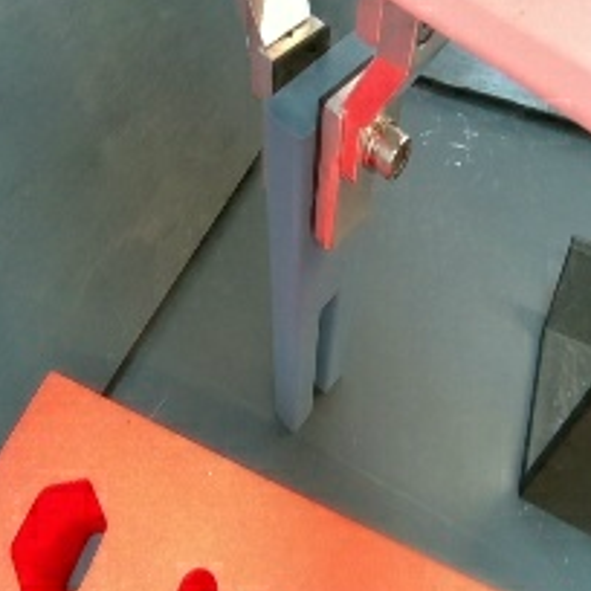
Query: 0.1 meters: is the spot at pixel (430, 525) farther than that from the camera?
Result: yes
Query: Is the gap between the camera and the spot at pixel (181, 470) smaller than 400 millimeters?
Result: yes
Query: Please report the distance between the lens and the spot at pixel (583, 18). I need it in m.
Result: Estimated at 0.060 meters.
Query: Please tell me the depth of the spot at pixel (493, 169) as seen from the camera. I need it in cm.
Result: 32.9 centimeters.
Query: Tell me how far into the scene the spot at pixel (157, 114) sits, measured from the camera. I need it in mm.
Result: It's roughly 283 millimeters from the lens.
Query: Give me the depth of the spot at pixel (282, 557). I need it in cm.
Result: The depth is 16.4 centimeters.
